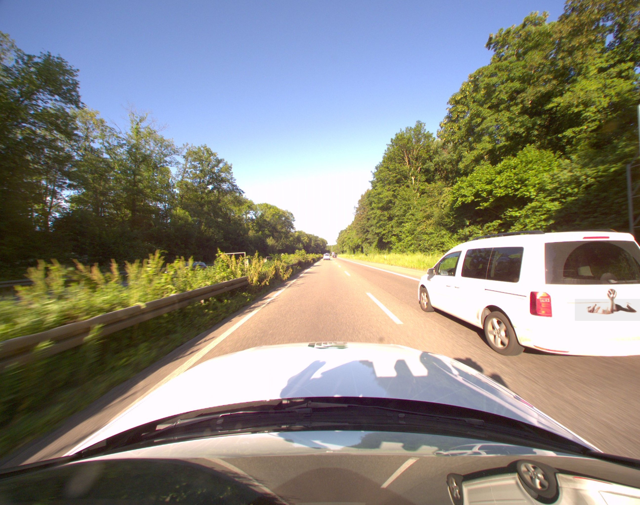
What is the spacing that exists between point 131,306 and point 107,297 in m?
1.24

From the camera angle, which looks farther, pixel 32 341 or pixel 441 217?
pixel 441 217

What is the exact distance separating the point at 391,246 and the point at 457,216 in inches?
862

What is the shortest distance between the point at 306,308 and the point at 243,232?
165 ft

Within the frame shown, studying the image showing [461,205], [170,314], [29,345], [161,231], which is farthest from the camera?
[161,231]

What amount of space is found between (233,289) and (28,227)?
1950 cm

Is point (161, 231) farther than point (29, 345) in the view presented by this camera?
Yes

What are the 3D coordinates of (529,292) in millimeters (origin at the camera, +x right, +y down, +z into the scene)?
(2619, 528, 3057)

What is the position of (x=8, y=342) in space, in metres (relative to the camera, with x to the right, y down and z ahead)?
(-2.87, 0.82, 2.17)

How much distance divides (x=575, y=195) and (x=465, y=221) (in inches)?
310

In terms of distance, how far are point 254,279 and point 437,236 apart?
2181 centimetres

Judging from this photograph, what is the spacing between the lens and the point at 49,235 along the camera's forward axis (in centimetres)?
1806

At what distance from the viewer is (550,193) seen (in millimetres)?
13041

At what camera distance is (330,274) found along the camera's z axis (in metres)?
18.8

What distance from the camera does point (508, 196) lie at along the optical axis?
53.7ft

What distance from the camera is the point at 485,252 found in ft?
13.7

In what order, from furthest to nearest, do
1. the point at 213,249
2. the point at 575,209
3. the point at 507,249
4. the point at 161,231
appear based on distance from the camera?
the point at 213,249, the point at 161,231, the point at 575,209, the point at 507,249

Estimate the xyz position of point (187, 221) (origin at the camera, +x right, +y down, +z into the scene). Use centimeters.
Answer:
(-1900, -405, 3312)

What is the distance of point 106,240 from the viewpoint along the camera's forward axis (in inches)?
863

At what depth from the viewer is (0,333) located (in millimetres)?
2319

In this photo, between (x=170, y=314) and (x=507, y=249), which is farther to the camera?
(x=170, y=314)

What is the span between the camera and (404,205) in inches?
1419

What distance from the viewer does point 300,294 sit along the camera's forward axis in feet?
31.3
